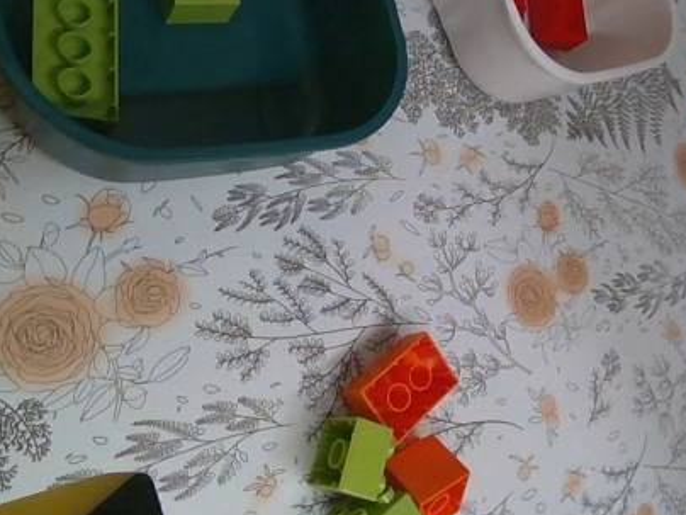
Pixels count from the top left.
**Would the gripper's fingertips be past the teal tub located at column 301, row 75 after a 5.7 inches push forward? Write 1 for yes and 0 for no.**
0

**From the camera's view, does the teal tub located at column 301, row 75 sit to the right or to the left of the orange sloped plastic brick located at column 411, row 378?**
left

**Starting at the teal tub located at column 301, row 75 in the picture, would you move down or up to reach the orange sloped plastic brick located at column 411, row 378?**
down

**So if the arm pushes the gripper 20 inches forward, do the fingertips end up past the orange sloped plastic brick located at column 411, row 378 or not? Write 1 for yes and 0 for no.**
1

